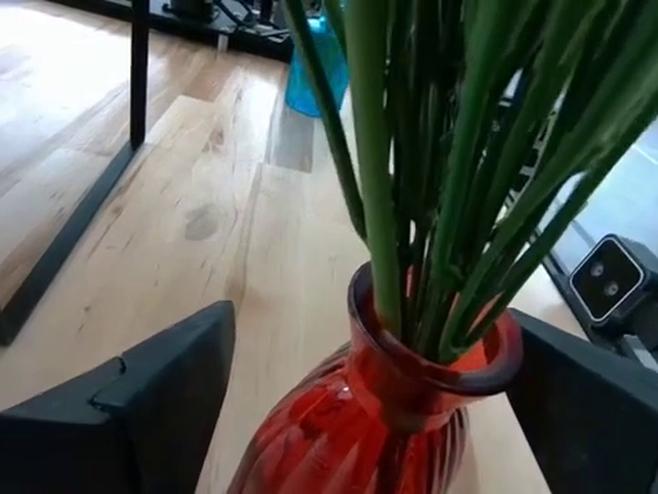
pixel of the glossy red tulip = glossy red tulip not visible
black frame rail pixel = (55, 261)
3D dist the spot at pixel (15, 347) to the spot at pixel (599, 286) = 30.8 cm
